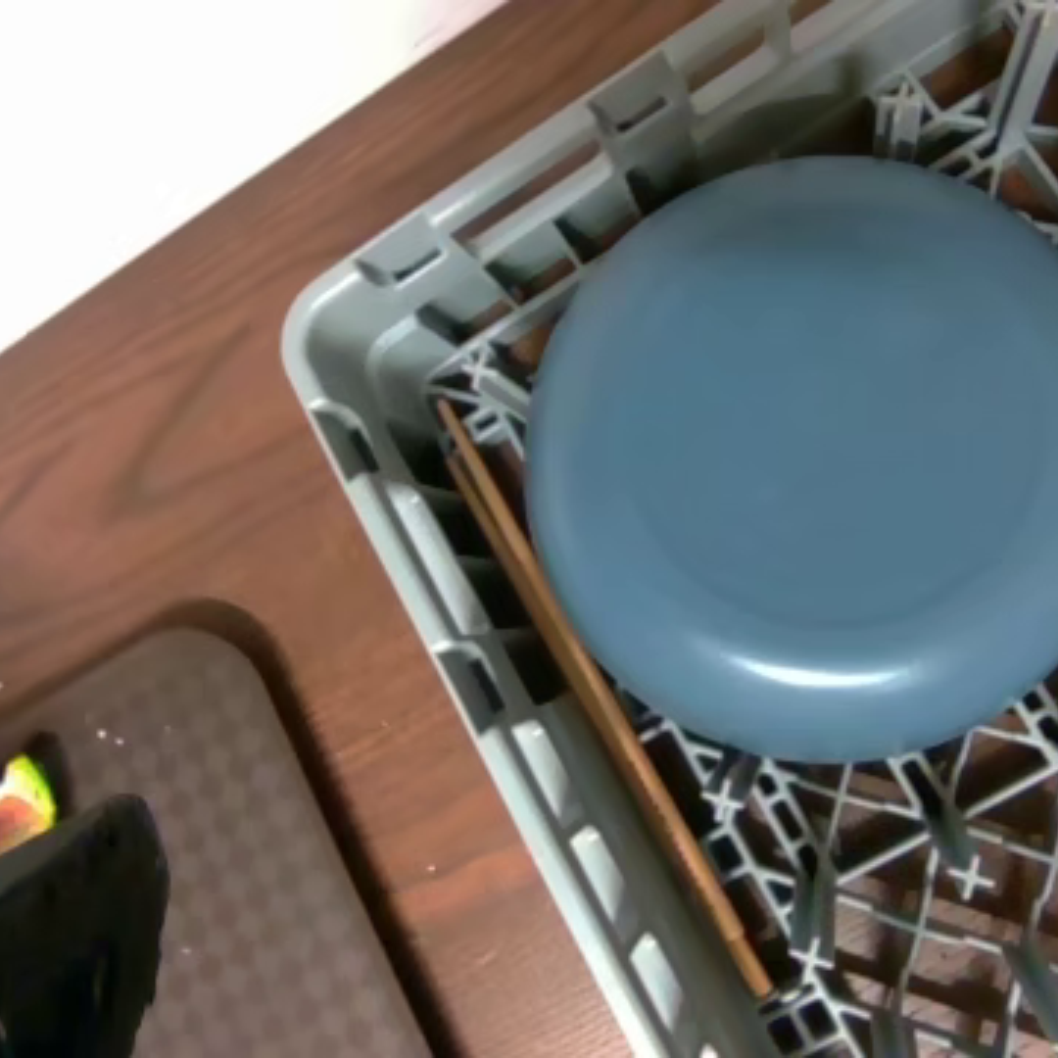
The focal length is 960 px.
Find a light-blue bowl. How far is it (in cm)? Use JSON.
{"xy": [839, 436], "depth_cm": 27.1}
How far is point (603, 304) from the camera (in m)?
0.293
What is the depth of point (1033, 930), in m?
0.337
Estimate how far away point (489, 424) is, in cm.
40.3
